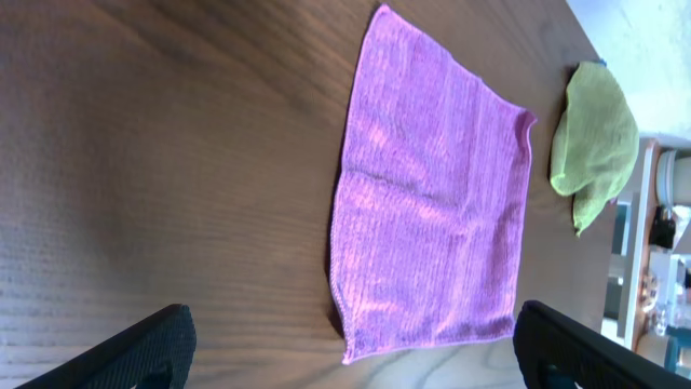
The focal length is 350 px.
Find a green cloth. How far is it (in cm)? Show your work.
Pixel: (596, 136)
Edges: (574, 223), (613, 78)
Apparent size = sqrt((613 - 574)^2 + (223 - 78)^2) = 150 px
Real size ≈ 26.0 cm
Distance = focal length * real size / apparent size = 350 * 26.0 / 150 = 60.7 cm
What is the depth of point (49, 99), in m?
0.16
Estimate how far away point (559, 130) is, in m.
0.55
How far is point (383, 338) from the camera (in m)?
0.31
